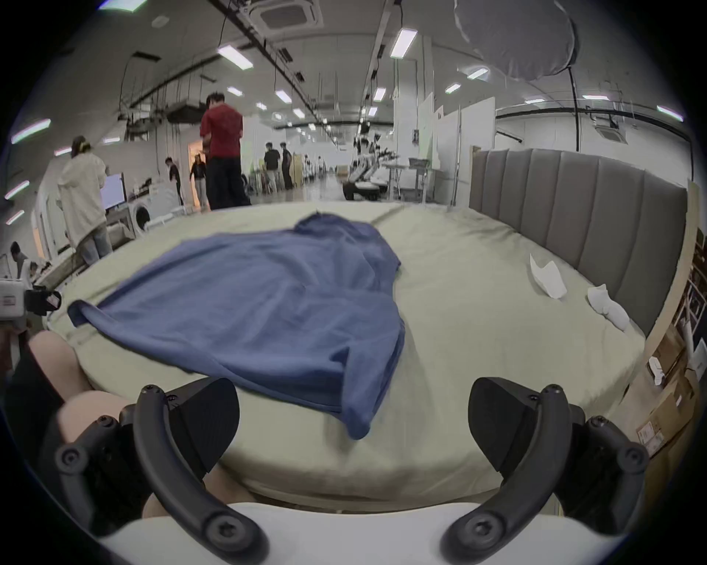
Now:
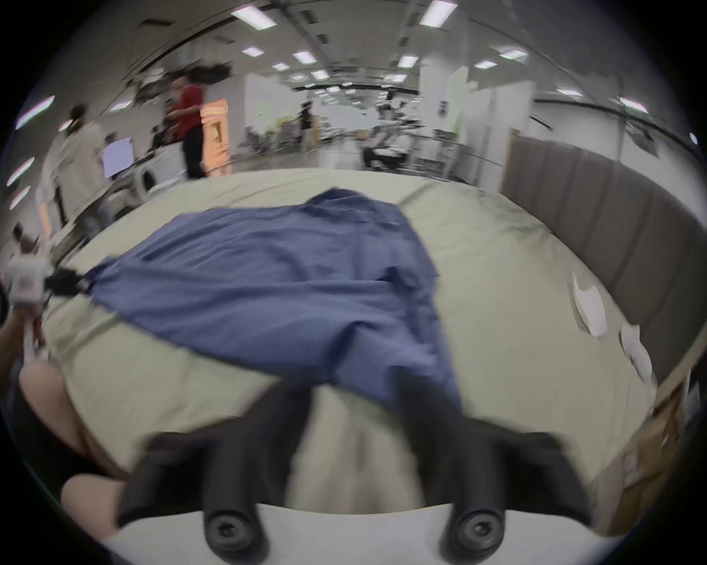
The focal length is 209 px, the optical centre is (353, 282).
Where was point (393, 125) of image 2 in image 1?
[370, 158]
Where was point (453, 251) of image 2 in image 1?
[416, 250]
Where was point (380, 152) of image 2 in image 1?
[361, 186]
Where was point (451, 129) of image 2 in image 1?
[425, 156]
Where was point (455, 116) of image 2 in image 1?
[427, 142]
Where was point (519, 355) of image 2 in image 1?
[474, 309]
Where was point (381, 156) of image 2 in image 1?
[362, 189]
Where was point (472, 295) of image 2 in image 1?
[430, 275]
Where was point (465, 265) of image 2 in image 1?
[426, 258]
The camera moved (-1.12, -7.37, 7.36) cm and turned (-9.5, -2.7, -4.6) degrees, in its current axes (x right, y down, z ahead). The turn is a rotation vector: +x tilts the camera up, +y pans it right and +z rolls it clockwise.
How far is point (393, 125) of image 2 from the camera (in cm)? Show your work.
In image 1: (370, 158)
Lens distortion: too large to triangulate
Depth by eye: about 301.2 cm
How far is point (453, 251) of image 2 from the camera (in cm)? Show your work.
In image 1: (416, 250)
Lens distortion: too large to triangulate
Depth by eye: about 34.2 cm
